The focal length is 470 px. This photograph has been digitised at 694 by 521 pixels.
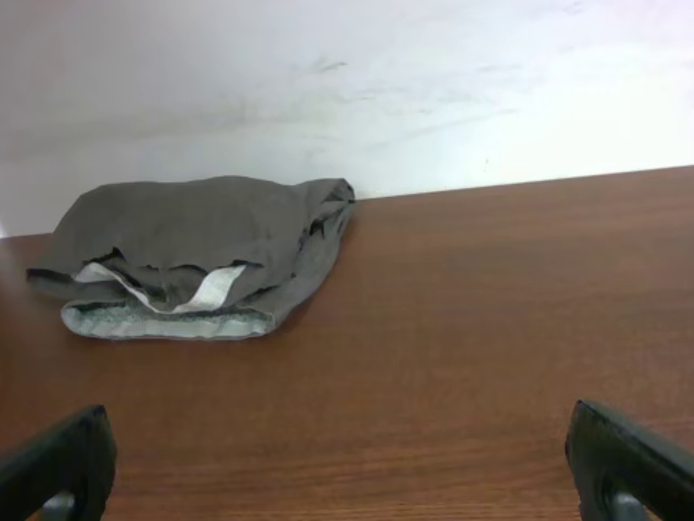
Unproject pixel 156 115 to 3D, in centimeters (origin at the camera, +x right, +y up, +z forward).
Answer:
(-23.9, 18.2, 58.5)

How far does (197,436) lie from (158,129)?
1.382 ft

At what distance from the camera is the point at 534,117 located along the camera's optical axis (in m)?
0.572

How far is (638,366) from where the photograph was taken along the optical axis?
32.1 cm

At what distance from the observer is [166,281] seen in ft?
1.365

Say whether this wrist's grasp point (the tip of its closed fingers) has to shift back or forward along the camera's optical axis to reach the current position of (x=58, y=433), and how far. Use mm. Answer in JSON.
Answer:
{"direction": "back", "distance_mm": 17}

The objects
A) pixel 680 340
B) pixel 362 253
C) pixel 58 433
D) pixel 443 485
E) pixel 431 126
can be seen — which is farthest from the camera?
pixel 431 126

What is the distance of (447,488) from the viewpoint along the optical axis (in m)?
0.263

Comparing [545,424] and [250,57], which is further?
[250,57]

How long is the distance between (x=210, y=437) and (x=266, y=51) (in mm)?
429

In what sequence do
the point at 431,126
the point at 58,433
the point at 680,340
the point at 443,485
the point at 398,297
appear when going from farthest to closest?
the point at 431,126 → the point at 398,297 → the point at 680,340 → the point at 443,485 → the point at 58,433

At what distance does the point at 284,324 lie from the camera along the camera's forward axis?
413mm

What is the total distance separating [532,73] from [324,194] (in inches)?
11.08

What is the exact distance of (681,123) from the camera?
0.569m

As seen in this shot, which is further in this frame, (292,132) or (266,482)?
(292,132)

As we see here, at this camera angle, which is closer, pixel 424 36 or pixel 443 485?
pixel 443 485

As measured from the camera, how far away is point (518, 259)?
0.457m

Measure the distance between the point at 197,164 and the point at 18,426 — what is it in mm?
371

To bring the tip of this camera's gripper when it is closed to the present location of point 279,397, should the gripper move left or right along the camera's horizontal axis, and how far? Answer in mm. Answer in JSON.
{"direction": "left", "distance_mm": 47}

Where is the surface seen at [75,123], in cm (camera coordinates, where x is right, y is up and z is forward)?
(-34.7, 17.5, 59.5)

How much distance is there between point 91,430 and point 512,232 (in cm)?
47.8

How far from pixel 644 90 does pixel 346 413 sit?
52.0cm

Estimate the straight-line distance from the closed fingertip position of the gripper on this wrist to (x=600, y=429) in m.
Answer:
0.048

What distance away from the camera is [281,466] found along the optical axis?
28.8 centimetres

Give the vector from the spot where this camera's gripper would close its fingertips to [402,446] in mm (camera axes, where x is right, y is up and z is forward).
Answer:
(36, -81, 195)

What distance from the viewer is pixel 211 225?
49.0 cm

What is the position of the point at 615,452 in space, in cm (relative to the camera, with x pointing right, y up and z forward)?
(4.5, -3.2, 7.9)
